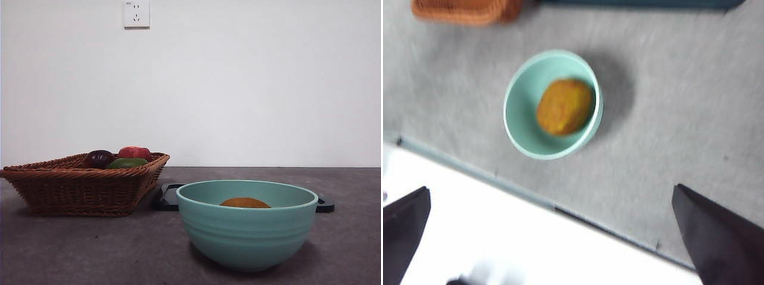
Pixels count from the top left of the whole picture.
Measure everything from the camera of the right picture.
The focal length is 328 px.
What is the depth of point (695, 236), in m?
0.106
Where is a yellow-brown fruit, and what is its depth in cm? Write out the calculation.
Position in the image: (565, 106)
Edge pixels: (552, 133), (578, 80)
Size in the image = √((578 - 552)² + (133 - 80)²) = 59 px
Real size ≈ 6.6 cm
Depth = focal length × real size / size in the image = 328 × 6.6 / 59 = 36.7 cm
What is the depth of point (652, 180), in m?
0.340
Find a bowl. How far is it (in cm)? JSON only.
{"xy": [520, 129], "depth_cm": 38.4}
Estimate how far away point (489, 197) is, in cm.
44.2
